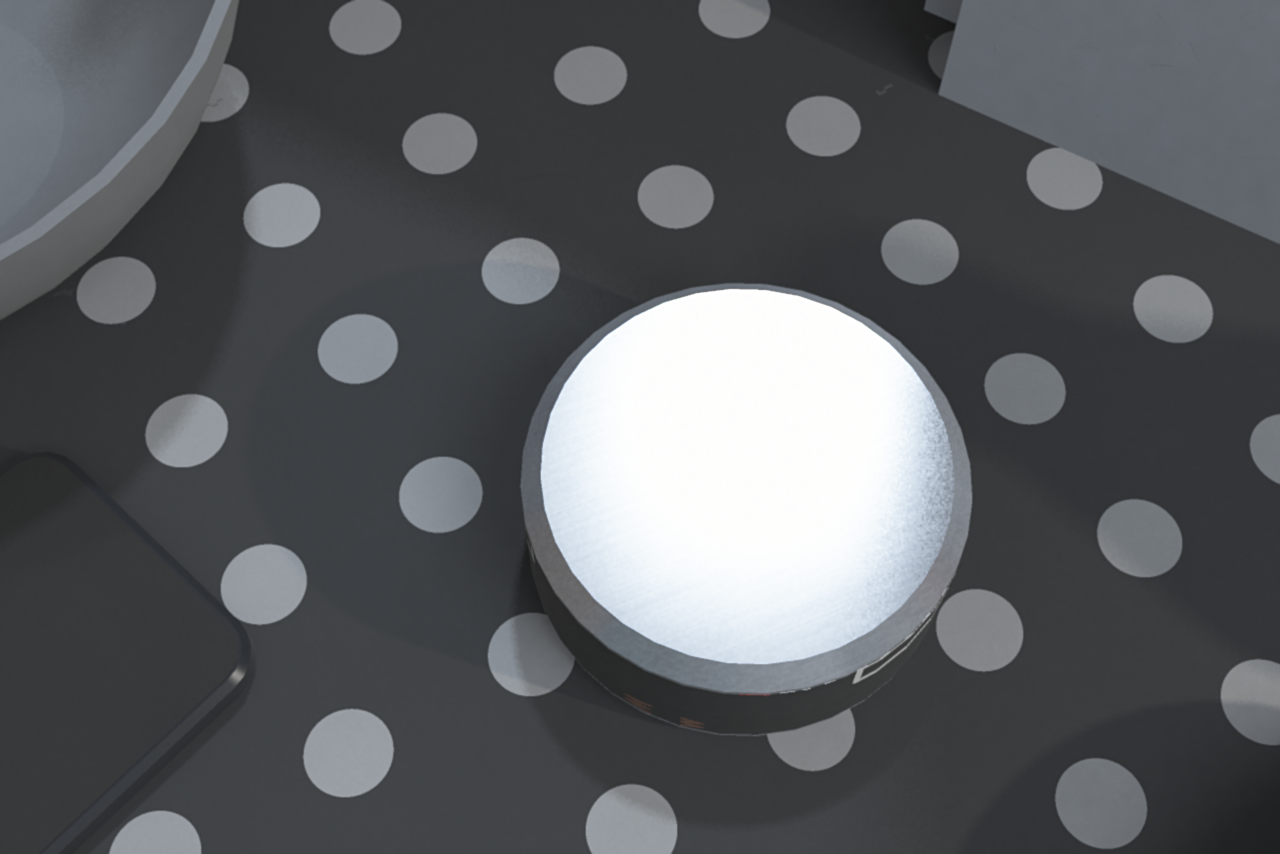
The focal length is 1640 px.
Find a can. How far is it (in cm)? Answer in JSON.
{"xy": [743, 507], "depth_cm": 30.2}
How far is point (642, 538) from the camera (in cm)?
29.9
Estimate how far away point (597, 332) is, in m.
0.32
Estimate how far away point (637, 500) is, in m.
0.30
